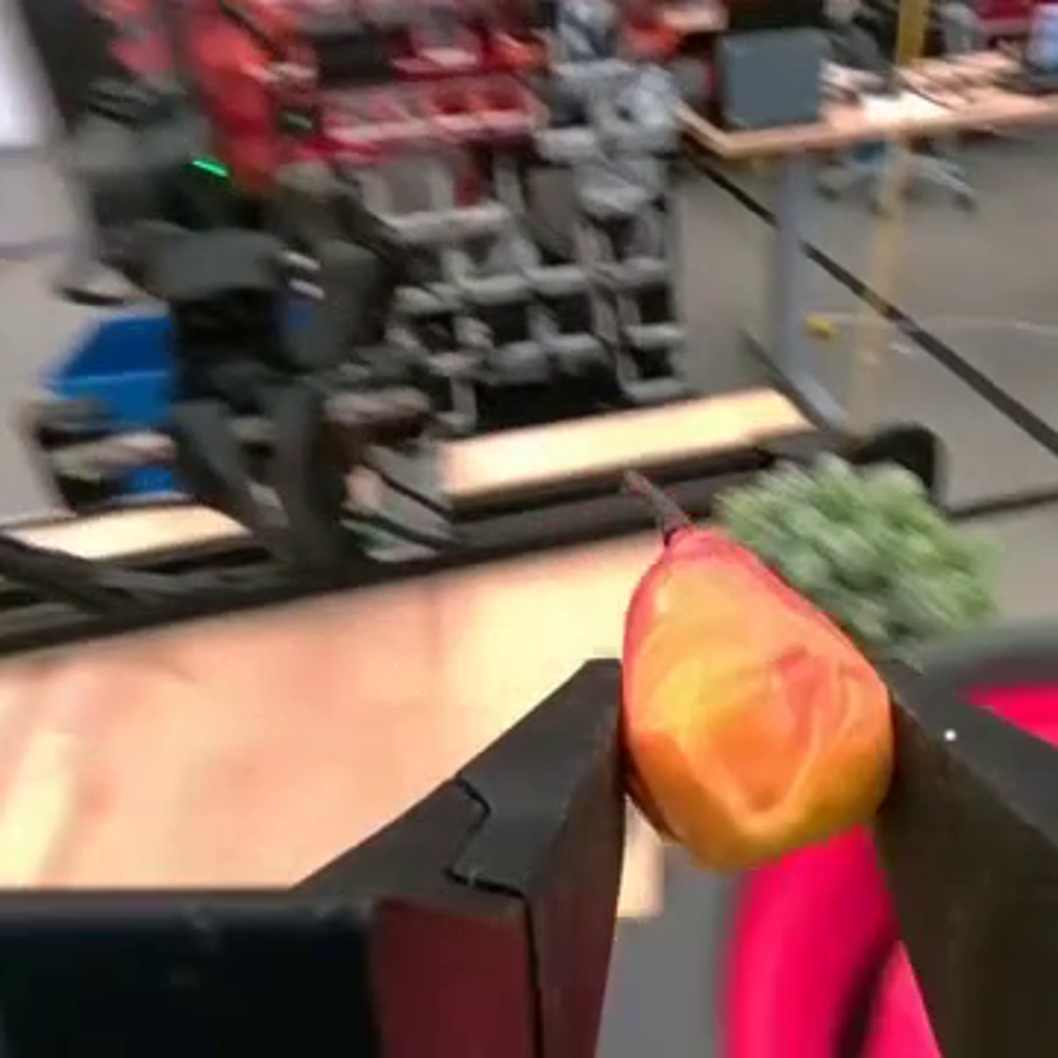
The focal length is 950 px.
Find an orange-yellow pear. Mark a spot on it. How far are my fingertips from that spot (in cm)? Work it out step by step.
Where the fingertips would meet: pixel (737, 693), depth ≈ 10.9 cm
Orange-yellow pear: pixel (753, 692), depth ≈ 8.8 cm
Forward = object depth - fingertip depth = 8.8 - 10.9 = -2.1 cm
Right of the fingertips ≈ 0.0 cm
Down from the fingertips ≈ -0.4 cm
Total distance = √(forward² + right² + down²) = √((-2.1)² + 0.0² + (-0.4)²) = 2.1 cm
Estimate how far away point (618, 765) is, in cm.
9.1
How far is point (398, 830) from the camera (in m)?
0.067
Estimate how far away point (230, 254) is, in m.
0.431
